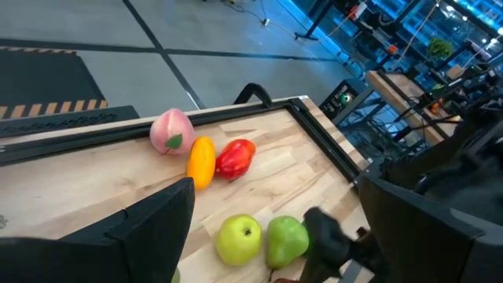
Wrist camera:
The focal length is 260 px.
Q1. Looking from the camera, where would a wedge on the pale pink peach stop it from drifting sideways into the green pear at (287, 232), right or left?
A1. right

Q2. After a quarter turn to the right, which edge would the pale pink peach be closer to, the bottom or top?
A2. top

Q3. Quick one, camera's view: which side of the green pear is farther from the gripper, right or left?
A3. right

